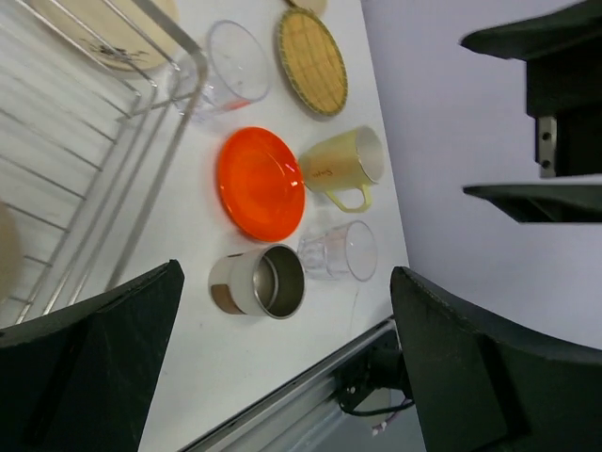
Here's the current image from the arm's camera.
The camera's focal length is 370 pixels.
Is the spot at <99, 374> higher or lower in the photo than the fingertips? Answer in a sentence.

In the photo, the spot at <99, 374> appears lower than the fingertips.

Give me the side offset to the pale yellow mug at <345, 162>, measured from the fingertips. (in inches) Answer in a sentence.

The sideways correction needed to align the end effector with the pale yellow mug at <345, 162> is 2.5 in to the right.

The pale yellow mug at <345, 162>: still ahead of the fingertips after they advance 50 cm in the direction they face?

no

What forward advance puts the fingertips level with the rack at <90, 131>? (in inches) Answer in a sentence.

The forward distance from the fingertips along the gripper's axis to the rack at <90, 131> is 7.8 in.

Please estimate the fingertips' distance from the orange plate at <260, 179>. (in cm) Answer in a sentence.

The orange plate at <260, 179> lies roughly 34.8 cm from the fingertips.

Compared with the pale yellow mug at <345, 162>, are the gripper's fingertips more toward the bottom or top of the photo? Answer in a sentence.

The gripper's fingertips are closer to the bottom edge than the pale yellow mug at <345, 162>.

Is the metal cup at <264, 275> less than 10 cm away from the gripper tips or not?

no

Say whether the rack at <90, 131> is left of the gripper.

yes

